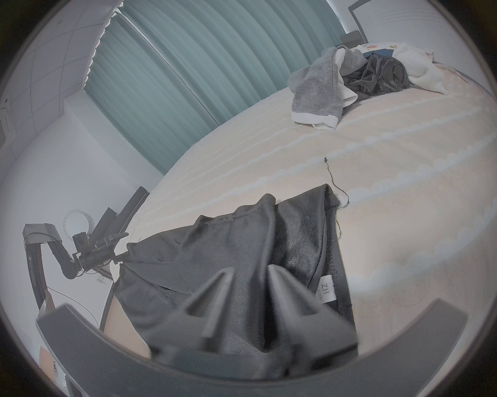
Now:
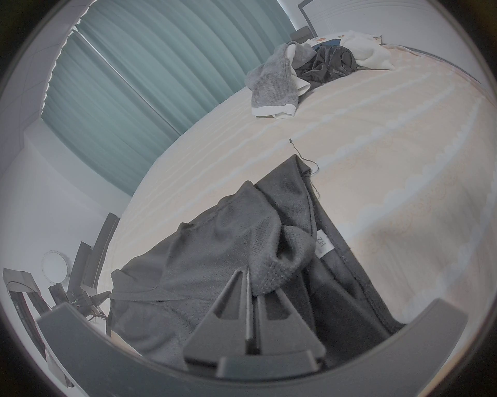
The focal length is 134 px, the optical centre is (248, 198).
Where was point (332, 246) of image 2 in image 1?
[335, 297]
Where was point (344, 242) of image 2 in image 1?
[348, 296]
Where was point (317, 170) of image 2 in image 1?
[346, 204]
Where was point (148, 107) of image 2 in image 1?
[191, 94]
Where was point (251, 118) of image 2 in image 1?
[290, 123]
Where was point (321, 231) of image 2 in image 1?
[329, 277]
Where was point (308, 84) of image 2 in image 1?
[355, 96]
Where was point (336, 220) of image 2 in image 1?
[349, 270]
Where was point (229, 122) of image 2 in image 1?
[266, 122]
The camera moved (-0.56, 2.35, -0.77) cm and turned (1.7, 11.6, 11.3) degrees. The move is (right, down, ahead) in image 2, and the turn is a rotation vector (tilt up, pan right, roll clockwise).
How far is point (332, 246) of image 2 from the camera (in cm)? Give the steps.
Match in image 1: (335, 297)
Lens distortion: too large to triangulate
Depth: about 8.9 cm
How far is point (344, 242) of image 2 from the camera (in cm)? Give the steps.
Match in image 1: (348, 296)
Lens distortion: too large to triangulate
Depth: about 8.7 cm
